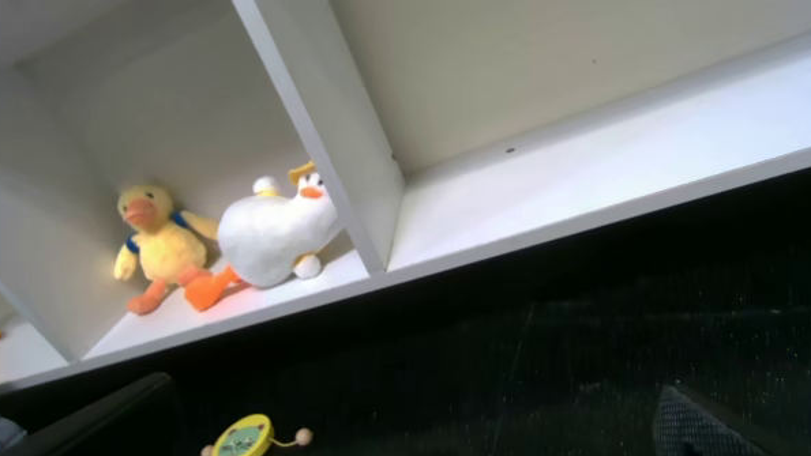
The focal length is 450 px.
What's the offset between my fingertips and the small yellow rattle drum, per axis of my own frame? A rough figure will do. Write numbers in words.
Twelve centimetres to the left, then twenty-two centimetres down, then sixteen centimetres forward.
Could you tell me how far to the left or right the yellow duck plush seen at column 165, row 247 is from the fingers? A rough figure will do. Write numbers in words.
Twenty-three centimetres to the left.
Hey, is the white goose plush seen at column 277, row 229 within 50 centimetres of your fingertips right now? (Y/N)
Y.
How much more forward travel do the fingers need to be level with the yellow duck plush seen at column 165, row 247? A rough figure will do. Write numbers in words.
Thirty-two centimetres.
